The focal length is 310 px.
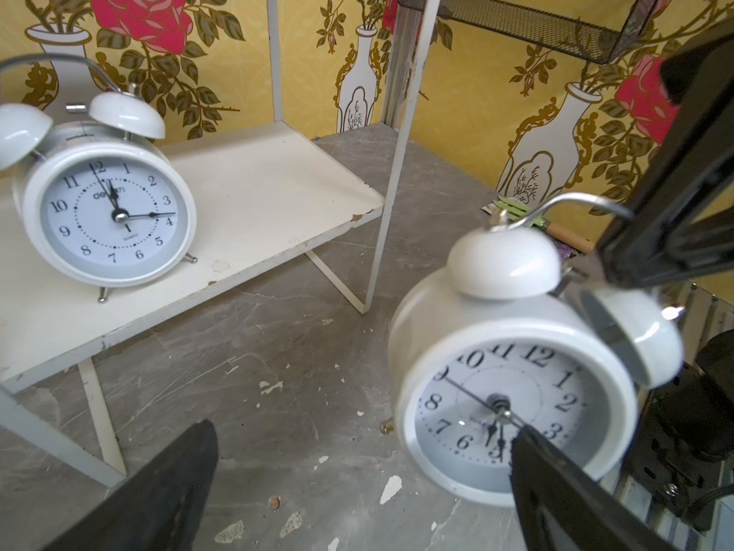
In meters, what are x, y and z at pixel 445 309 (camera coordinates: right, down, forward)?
(0.028, 0.011, 0.112)

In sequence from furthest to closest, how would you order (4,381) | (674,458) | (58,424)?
(674,458), (58,424), (4,381)

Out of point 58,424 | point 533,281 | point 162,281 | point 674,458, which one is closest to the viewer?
point 533,281

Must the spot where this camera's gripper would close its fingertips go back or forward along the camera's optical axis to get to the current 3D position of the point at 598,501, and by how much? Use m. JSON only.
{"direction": "back", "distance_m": 0.028}

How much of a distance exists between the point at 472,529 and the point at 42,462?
1.227ft

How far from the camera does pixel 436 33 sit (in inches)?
28.07

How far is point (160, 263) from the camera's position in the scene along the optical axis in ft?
0.600

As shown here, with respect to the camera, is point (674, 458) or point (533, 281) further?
point (674, 458)

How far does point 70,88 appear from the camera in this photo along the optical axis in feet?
1.378

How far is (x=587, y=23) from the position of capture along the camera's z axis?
51.8 centimetres

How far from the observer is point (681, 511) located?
0.304 meters

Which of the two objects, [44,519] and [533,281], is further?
[44,519]

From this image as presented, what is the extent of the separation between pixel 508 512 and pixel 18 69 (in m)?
0.745

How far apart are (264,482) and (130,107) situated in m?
0.281

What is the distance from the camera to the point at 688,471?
32.5cm

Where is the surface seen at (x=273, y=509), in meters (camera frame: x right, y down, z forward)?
(-0.080, 0.185, 0.263)

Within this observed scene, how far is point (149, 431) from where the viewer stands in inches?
11.16

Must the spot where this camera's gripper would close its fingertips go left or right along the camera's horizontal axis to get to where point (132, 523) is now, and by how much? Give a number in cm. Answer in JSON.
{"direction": "left", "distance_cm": 4.6}

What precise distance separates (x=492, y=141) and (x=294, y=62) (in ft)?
1.525

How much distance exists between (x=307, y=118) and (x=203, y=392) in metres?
0.615

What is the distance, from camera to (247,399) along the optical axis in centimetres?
31.6

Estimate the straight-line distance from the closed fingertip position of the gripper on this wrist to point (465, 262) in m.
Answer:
0.065

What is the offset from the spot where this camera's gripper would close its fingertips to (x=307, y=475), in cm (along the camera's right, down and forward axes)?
(-5.1, 12.1, 18.6)

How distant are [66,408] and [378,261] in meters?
0.331

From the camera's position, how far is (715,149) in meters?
0.091

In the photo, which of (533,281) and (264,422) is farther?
(264,422)

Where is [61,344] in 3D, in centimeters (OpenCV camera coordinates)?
(-16.7, 3.5, 16.3)
